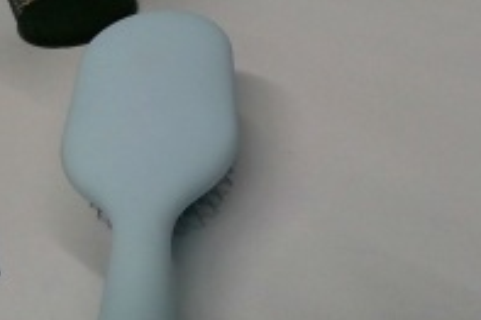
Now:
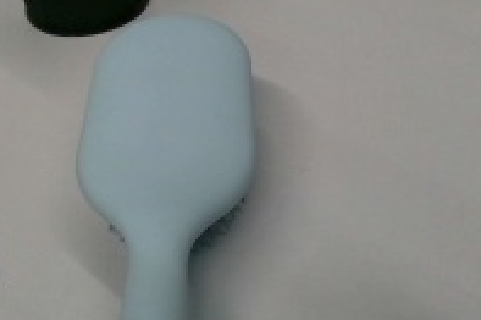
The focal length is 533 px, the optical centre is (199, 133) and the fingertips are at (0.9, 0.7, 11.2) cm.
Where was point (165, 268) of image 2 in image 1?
[147, 246]
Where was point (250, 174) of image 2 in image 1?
[232, 154]
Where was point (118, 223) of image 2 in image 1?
[101, 205]
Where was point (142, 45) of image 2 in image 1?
[125, 38]
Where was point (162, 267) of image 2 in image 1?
[144, 245]
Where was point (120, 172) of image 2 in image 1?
[103, 154]
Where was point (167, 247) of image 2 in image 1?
[149, 225]
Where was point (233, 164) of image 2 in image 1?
[214, 143]
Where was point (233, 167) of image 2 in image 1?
[215, 146]
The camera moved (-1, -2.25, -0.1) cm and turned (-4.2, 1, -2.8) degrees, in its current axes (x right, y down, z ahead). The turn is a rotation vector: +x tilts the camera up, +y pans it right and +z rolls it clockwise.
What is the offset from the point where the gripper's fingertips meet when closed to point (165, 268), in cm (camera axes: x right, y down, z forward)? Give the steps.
Match in image 1: (147, 246)
Lens distortion: small
Corrected for the turn = (147, 246) rotated by (4.2, -1, 2.8) degrees = (134, 203)
Shift in y = 203 - 268 = -65 px
Pixels from centre = 203 - 133 = 70 px
Depth = (focal length × move down - pixels from centre × move ahead) / shift = (533 × (-2.25) - 70 × (-0.1)) / (-65) = (-1199.25 - (-7)) / (-65) = -1192.25 / (-65) = 18.3 cm
Right of the camera = (x - centre x) × depth / focal length = (165 - 199) × 18.3 / 533 = -1.2 cm
Down from the camera = (y - centre y) × depth / focal length = (268 - 133) × 18.3 / 533 = 4.6 cm
From the fingertips = (right, down, depth) - fingertips = (-1.2, 4.6, 18.3) - (0.9, 0.7, 11.2) = (-2.1, 3.9, 7.1) cm
If I closed now, would that point be between the fingertips? no
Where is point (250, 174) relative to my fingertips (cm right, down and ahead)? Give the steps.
Match in image 1: (232, 154)
Lens distortion: small
Corrected for the turn = (232, 154) rotated by (4.2, -1, 2.8) degrees = (223, 116)
Shift in y = 116 - 174 = -58 px
Pixels from centre = 116 - 133 = -17 px
Depth = (focal length × move down - pixels from centre × move ahead) / shift = (533 × (-2.25) - (-17) × (-0.1)) / (-58) = (-1199.25 - 1.7) / (-58) = -1200.95 / (-58) = 20.7 cm
Right of the camera = (x - centre x) × depth / focal length = (250 - 199) × 20.7 / 533 = 2.0 cm
Down from the camera = (y - centre y) × depth / focal length = (174 - 133) × 20.7 / 533 = 1.6 cm
From the fingertips = (right, down, depth) - fingertips = (2.0, 1.6, 20.7) - (0.9, 0.7, 11.2) = (1.1, 0.9, 9.5) cm
If I closed now, would that point be between the fingertips? no
